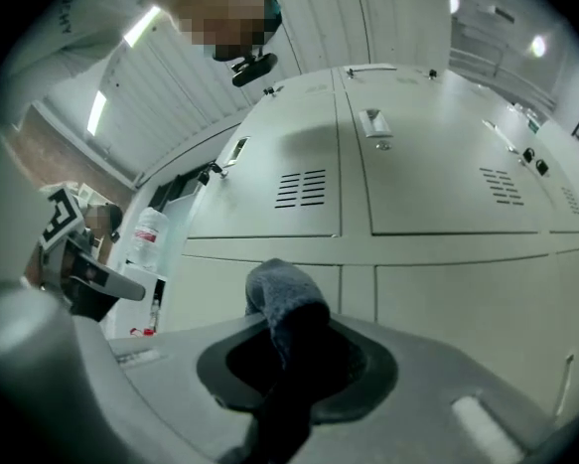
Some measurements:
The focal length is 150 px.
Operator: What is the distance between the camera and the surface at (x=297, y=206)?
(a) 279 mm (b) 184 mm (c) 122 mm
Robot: b
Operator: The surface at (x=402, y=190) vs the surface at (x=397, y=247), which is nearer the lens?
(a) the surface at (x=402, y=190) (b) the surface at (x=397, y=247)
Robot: b
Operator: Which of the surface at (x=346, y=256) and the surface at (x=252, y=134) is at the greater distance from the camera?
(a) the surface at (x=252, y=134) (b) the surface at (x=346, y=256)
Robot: a
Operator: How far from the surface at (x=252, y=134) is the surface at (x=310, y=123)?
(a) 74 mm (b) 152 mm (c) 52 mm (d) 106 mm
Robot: b
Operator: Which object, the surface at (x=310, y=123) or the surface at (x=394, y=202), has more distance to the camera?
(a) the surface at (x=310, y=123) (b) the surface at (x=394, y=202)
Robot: a
